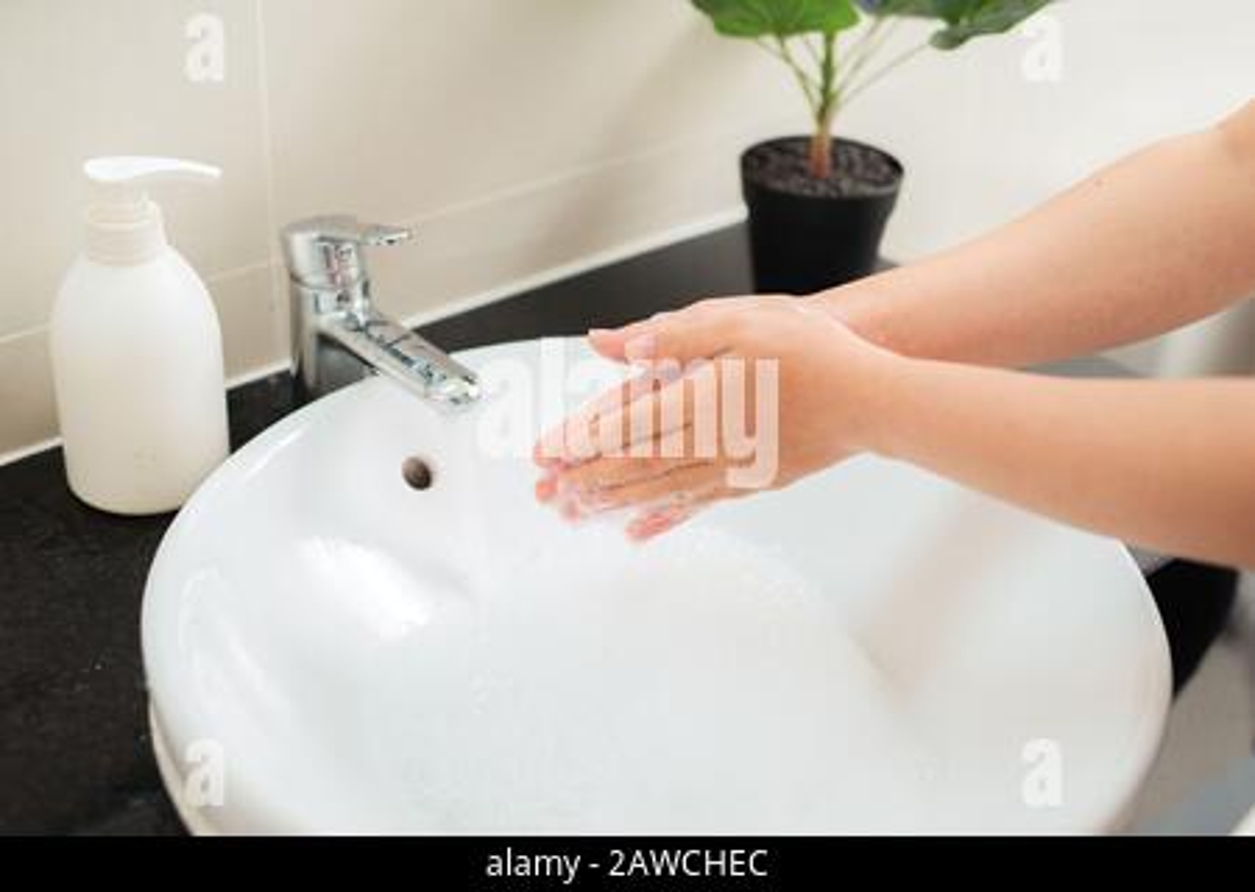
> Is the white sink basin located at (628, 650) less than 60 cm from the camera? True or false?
false
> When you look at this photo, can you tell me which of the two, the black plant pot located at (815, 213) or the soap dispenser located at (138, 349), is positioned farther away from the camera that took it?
the black plant pot
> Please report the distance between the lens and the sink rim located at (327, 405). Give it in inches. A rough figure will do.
42 in
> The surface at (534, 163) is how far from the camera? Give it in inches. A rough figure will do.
49 in
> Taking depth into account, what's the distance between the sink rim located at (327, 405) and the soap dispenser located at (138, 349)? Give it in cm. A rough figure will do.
10 cm
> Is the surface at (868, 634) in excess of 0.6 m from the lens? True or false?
true
